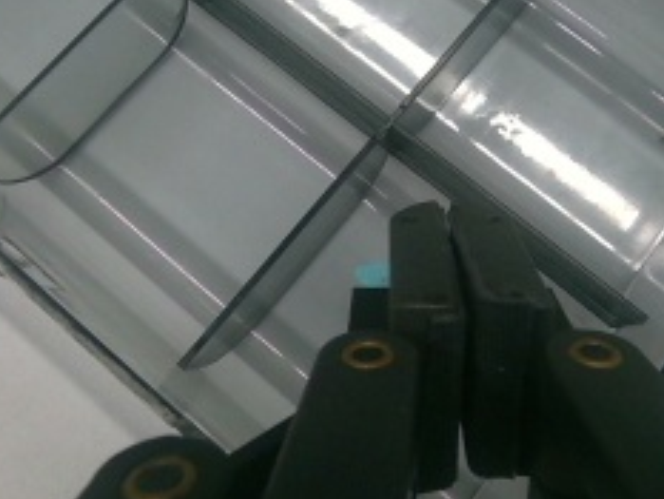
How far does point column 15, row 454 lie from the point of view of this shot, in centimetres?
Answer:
13.7 cm
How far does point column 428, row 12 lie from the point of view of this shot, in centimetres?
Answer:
14.2 cm
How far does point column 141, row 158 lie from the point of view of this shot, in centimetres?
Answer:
14.3 cm
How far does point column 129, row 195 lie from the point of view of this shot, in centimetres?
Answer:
14.2 cm
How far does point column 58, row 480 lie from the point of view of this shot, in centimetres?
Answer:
13.5 cm
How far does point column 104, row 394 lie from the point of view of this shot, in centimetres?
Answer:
13.7 cm
